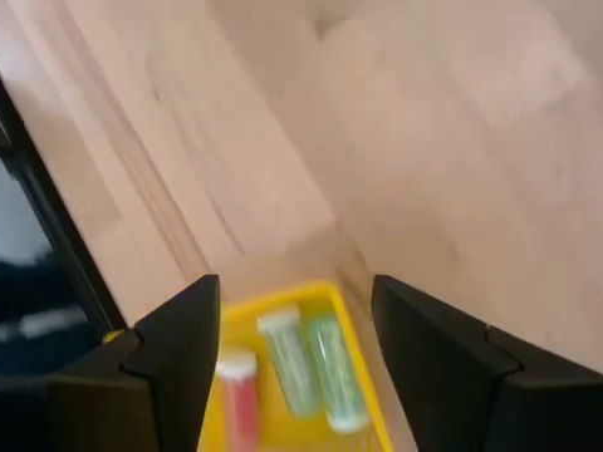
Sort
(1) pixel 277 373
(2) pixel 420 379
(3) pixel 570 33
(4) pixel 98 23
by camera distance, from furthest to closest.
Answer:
(4) pixel 98 23
(1) pixel 277 373
(3) pixel 570 33
(2) pixel 420 379

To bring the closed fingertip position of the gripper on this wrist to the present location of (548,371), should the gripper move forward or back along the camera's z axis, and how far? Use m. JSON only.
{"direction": "back", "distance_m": 0.047}

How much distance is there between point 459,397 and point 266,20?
9.69 inches

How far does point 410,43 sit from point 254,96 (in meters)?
0.10

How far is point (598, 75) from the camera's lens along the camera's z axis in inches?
8.16

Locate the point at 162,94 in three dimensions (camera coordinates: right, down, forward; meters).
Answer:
(-0.099, -0.093, 0.281)

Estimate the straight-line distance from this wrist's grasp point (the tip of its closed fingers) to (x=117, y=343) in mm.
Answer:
54

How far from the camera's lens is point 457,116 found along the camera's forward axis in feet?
0.74

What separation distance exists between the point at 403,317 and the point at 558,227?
167 millimetres

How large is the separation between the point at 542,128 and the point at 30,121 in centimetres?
36.8

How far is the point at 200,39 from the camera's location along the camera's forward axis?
269 millimetres

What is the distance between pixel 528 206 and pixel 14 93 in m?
0.39

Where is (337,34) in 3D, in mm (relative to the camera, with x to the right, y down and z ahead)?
(21, -113, 242)

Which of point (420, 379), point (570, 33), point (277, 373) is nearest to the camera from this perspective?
point (420, 379)

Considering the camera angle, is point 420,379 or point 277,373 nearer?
point 420,379

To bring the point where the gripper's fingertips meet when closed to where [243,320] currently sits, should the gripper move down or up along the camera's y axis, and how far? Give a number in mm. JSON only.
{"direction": "down", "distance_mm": 46}

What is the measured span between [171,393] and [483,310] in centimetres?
20.5

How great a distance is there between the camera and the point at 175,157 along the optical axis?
28.3cm

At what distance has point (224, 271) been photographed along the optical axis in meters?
0.28

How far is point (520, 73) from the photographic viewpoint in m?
0.22

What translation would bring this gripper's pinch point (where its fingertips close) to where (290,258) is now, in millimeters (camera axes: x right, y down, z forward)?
(-8, 2, 153)

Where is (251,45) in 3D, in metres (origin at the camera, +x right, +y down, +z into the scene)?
(-0.032, -0.115, 0.258)

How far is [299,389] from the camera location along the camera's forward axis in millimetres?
255

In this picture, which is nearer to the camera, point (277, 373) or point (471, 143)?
point (471, 143)

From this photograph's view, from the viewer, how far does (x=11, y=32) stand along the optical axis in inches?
12.66

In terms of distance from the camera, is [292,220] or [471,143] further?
[292,220]

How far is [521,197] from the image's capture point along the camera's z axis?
220 millimetres
